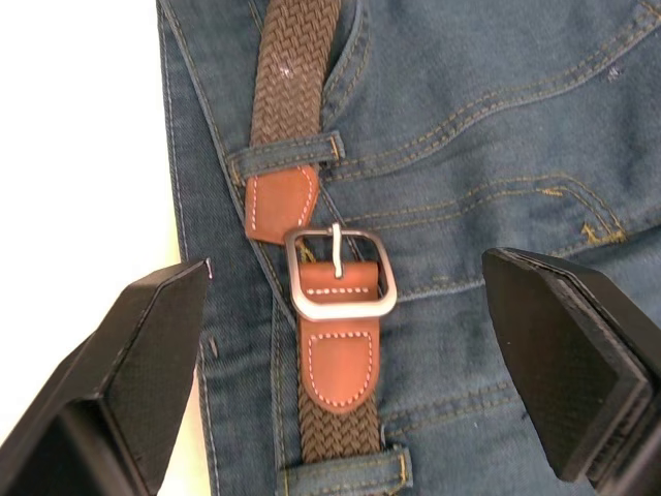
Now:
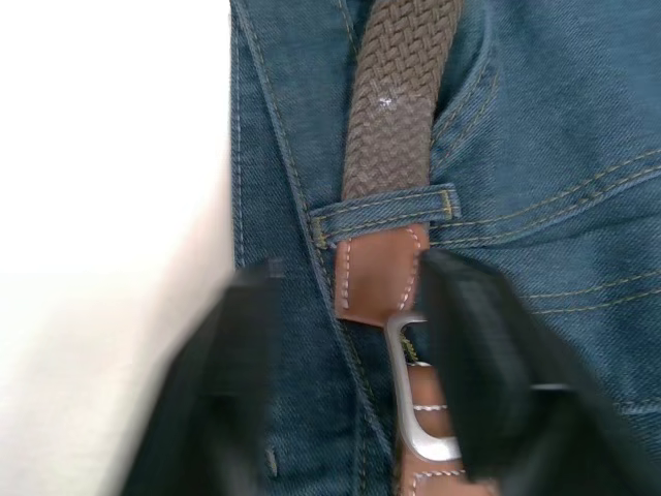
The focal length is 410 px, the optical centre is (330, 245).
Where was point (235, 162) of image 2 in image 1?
[169, 128]
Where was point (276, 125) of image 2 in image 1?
[199, 94]
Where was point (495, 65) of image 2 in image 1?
[365, 37]
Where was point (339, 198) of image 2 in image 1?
[248, 145]
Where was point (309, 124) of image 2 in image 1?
[225, 92]
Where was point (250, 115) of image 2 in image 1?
[178, 88]
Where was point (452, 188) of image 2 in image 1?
[337, 135]
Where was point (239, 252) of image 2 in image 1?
[176, 197]
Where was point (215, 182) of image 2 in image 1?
[155, 144]
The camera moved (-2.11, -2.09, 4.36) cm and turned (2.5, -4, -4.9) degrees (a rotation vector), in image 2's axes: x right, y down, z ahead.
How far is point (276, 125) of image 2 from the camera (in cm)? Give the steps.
Same point in image 1: (199, 94)
Lens distortion: small
Corrected for the turn = (199, 94) rotated by (-2.5, 4, 4.9) degrees = (244, 108)
Disparity in x = 244 - 276 = -32 px
Pixels from centre = 244 - 330 = -86 px
Depth = (focal length * move right - pixels from centre * move ahead) / disparity = (410 * (-2.11) - (-86) * 4.36) / (-32) = (-865.1 - (-374.96)) / (-32) = -490.14 / (-32) = 15.3 cm
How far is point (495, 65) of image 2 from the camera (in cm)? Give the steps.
Same point in image 1: (365, 37)
Lens distortion: small
Corrected for the turn = (365, 37) rotated by (-2.5, 4, 4.9) degrees = (410, 62)
Disparity in x = 410 - 495 = -85 px
Pixels from centre = 410 - 330 = 80 px
Depth = (focal length * move right - pixels from centre * move ahead) / disparity = (410 * (-2.11) - 80 * 4.36) / (-85) = (-865.1 - 348.8) / (-85) = -1213.9 / (-85) = 14.3 cm
